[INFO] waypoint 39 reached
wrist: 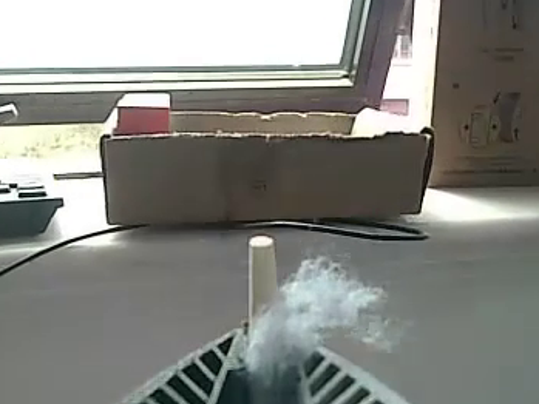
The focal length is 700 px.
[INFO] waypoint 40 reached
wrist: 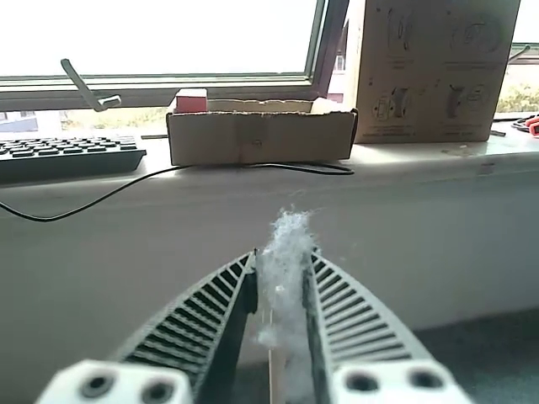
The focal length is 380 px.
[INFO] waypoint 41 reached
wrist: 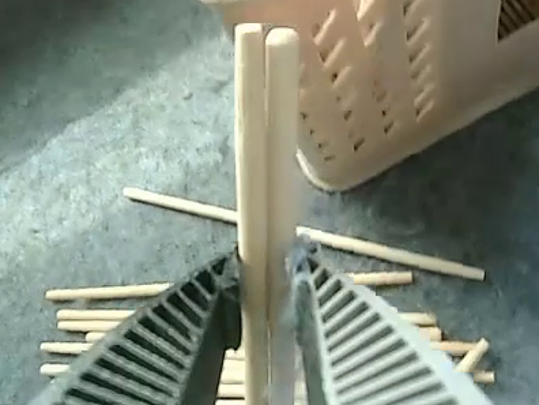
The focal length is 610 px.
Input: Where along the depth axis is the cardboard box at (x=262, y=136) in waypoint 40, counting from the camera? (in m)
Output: about 0.357 m
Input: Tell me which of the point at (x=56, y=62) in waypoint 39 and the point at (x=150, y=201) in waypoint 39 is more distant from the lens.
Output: the point at (x=56, y=62) in waypoint 39
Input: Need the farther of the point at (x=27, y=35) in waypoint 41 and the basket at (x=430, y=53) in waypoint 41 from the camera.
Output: the point at (x=27, y=35) in waypoint 41
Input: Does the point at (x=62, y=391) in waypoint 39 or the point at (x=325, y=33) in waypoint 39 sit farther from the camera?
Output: the point at (x=325, y=33) in waypoint 39
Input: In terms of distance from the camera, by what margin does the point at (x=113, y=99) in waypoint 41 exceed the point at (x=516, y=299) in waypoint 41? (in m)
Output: about 0.100 m
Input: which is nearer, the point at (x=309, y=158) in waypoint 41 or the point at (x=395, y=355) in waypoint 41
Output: the point at (x=395, y=355) in waypoint 41
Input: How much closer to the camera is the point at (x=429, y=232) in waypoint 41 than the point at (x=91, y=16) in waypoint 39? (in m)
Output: 0.408 m
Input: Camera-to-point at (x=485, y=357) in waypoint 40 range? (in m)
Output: about 0.495 m
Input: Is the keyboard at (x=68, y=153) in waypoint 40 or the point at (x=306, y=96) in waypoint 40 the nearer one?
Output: the keyboard at (x=68, y=153) in waypoint 40
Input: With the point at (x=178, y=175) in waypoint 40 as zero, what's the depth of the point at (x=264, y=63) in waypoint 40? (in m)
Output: about 0.362 m
